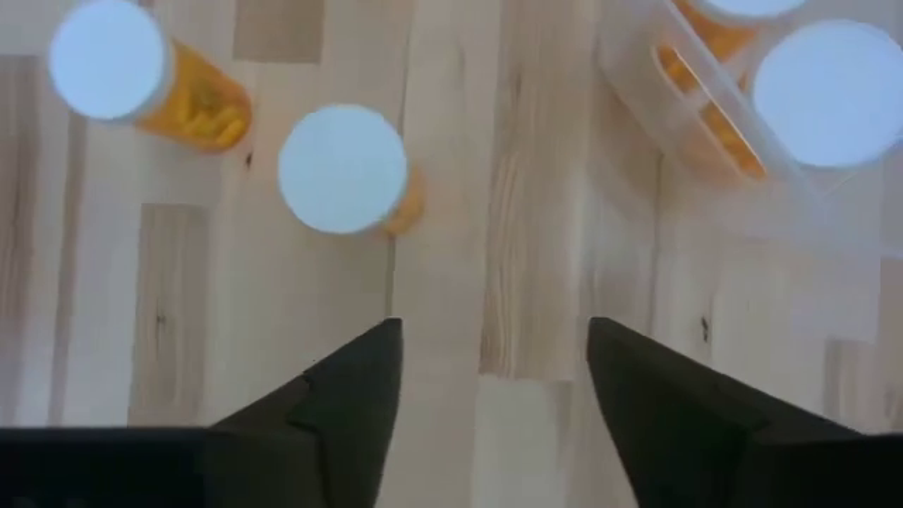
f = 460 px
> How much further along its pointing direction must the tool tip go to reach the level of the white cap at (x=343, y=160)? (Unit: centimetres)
6.2cm.
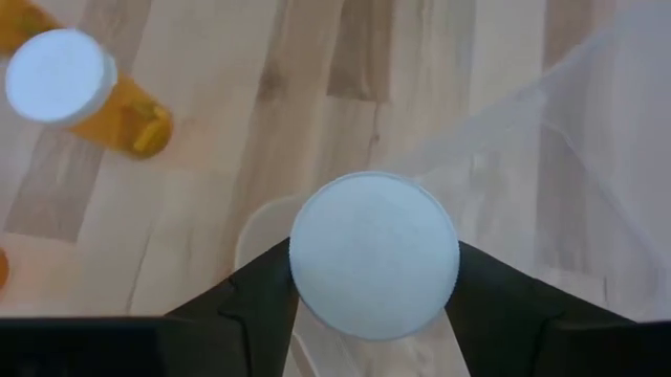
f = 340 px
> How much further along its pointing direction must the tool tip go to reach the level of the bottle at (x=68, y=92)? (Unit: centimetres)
5.7cm.
